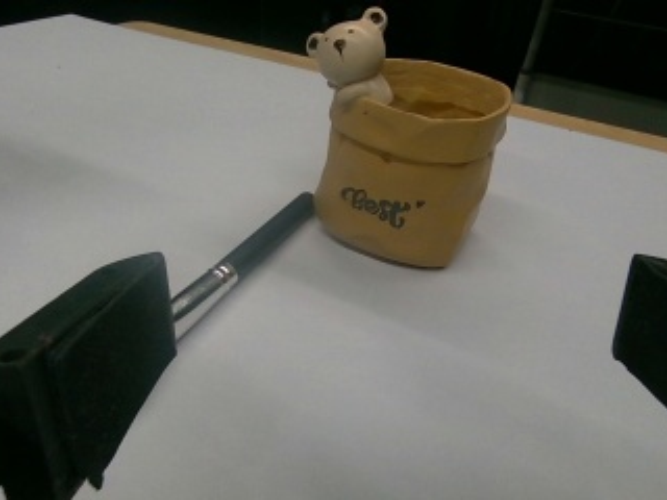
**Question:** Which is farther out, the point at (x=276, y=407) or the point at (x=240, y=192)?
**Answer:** The point at (x=240, y=192).

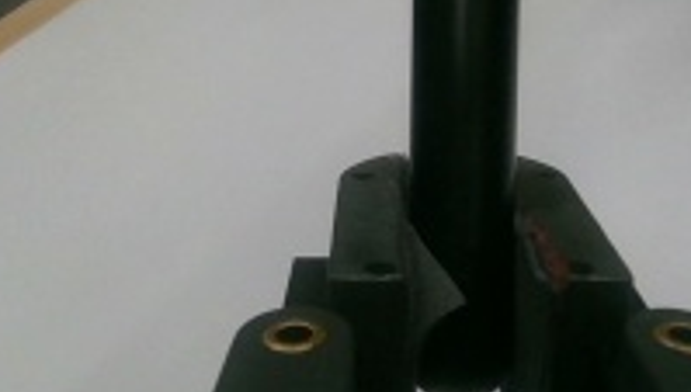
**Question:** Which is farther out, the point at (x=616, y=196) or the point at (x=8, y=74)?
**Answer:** The point at (x=8, y=74).

